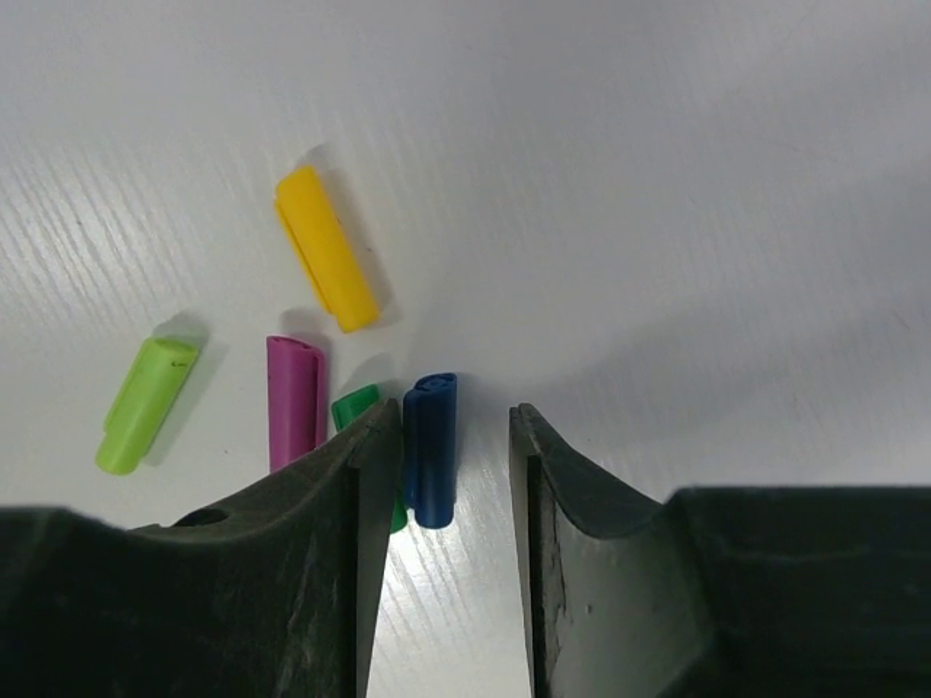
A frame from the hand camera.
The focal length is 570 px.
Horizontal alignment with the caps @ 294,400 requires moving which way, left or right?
left
